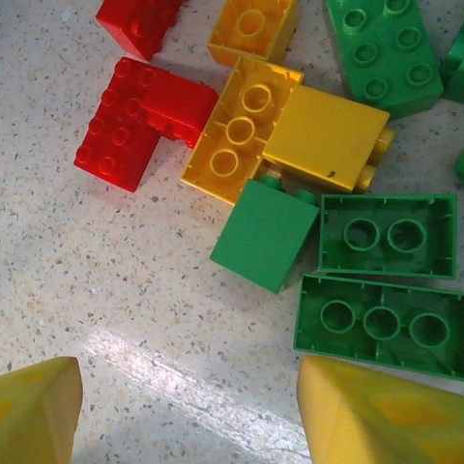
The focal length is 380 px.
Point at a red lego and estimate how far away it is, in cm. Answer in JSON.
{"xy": [116, 150], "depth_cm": 19.5}
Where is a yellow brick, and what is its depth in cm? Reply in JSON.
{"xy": [253, 28], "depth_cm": 17.6}
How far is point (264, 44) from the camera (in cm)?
17.4
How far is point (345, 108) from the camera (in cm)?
14.6
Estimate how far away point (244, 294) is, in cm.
18.5
